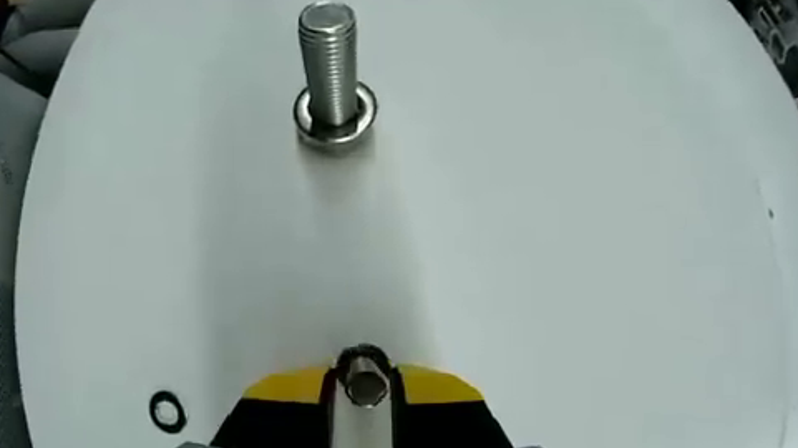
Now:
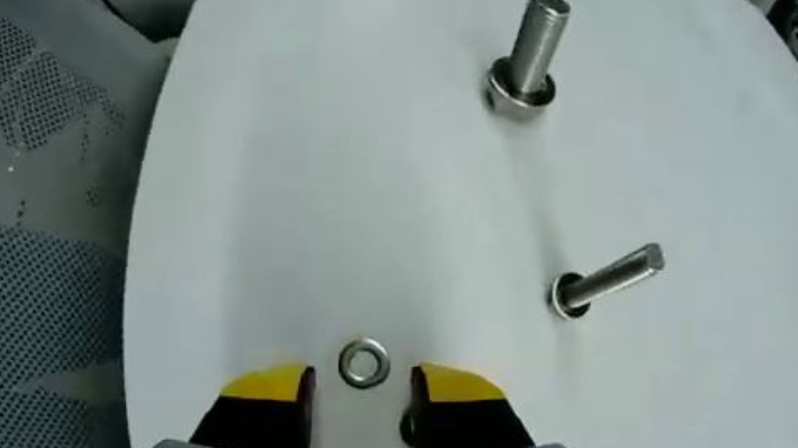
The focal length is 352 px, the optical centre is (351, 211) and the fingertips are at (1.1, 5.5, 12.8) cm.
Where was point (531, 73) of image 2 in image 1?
[337, 100]
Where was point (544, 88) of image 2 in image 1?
[357, 114]
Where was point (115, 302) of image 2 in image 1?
[10, 335]
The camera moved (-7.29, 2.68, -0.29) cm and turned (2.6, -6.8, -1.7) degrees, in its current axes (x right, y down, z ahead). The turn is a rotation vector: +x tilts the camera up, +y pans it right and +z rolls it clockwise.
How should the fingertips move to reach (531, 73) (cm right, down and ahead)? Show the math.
Match in image 1: (337, 100)
Lens distortion: too large to triangulate
Depth ≈ 13.8 cm
Right of the camera ≈ 8.3 cm
Down from the camera ≈ -6.4 cm
From the fingertips = (right, down, depth) - fingertips = (8.3, -6.4, 13.8) - (1.1, 5.5, 12.8) = (7.2, -11.9, 1.0) cm
Between the fingers? no
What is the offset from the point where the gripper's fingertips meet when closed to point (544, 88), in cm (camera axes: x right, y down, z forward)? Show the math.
Match in image 1: (357, 114)
Lens distortion: too large to triangulate
Depth ≈ 14.8 cm
Right of the camera ≈ 9.6 cm
Down from the camera ≈ -6.1 cm
From the fingertips = (right, down, depth) - fingertips = (9.6, -6.1, 14.8) - (1.1, 5.5, 12.8) = (8.5, -11.6, 2.0) cm
Between the fingers? no
